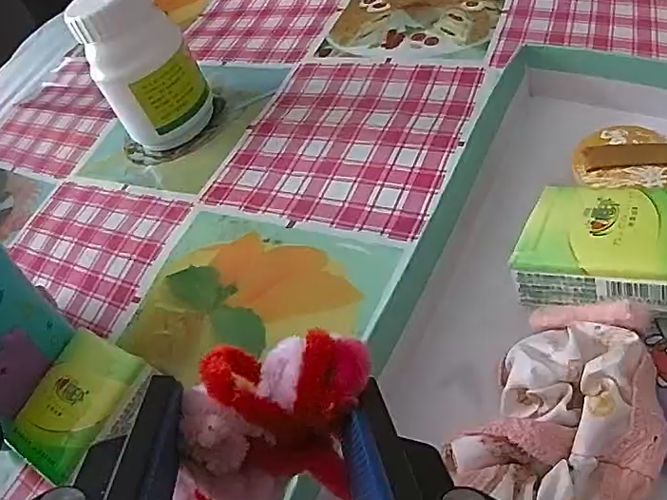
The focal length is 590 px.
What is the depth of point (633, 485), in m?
0.126
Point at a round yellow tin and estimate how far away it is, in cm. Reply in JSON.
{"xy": [630, 160], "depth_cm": 19.3}
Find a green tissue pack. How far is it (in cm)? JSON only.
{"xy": [73, 404], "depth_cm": 22.0}
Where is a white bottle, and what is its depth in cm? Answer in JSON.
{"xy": [146, 74], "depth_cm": 31.2}
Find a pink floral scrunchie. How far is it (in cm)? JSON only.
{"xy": [579, 404], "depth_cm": 14.5}
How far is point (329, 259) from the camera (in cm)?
24.9
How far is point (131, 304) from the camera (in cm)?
28.0
